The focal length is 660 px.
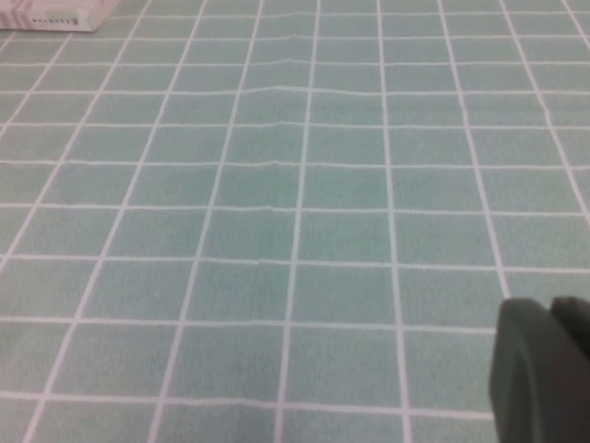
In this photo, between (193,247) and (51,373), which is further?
(193,247)

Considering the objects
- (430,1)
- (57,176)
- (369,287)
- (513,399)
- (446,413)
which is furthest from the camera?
(430,1)

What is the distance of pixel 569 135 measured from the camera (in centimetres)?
38.3

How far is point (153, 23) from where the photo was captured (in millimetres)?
523

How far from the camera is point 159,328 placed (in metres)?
0.288

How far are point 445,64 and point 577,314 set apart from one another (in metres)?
0.376

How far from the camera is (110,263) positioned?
1.050ft

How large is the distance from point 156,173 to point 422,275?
0.162 m

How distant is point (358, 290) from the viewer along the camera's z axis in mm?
299

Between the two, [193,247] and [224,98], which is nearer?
[193,247]

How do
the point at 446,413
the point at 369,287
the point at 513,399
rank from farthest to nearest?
the point at 369,287
the point at 446,413
the point at 513,399

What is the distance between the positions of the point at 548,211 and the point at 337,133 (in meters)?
0.127

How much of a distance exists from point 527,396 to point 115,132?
13.78 inches

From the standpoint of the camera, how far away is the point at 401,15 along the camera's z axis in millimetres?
512

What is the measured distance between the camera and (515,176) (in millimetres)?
357

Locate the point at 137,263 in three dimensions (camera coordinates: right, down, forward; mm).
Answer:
(-76, 20, 319)

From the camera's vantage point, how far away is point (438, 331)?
0.280m

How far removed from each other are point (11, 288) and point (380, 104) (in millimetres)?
239

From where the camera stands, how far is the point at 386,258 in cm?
31.4

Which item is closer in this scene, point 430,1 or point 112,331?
point 112,331

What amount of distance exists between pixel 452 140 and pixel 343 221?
9.4cm

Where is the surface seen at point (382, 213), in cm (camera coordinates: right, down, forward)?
(4.5, -0.4, 33.9)

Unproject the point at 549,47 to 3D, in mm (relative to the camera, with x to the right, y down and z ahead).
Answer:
(174, -119, 462)
